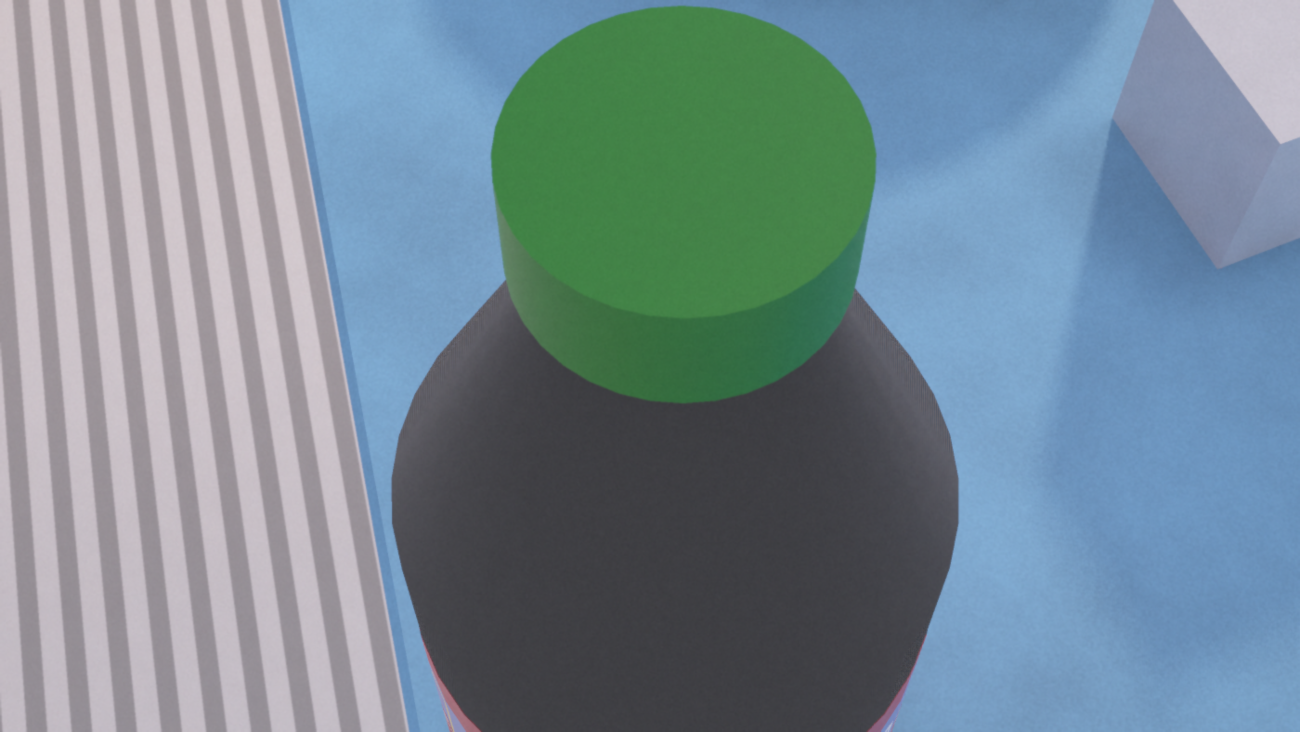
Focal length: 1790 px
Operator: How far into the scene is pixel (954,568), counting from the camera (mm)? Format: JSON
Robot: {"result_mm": 326}
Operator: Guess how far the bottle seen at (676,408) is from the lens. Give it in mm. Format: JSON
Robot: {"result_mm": 148}
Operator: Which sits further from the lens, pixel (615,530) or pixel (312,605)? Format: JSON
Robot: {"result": "pixel (312,605)"}
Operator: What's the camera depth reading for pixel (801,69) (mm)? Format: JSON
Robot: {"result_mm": 144}
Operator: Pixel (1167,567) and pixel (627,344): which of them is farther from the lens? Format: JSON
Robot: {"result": "pixel (1167,567)"}
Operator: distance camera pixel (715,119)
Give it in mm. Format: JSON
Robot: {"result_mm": 141}
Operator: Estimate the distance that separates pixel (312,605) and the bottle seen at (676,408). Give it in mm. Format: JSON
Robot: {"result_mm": 941}
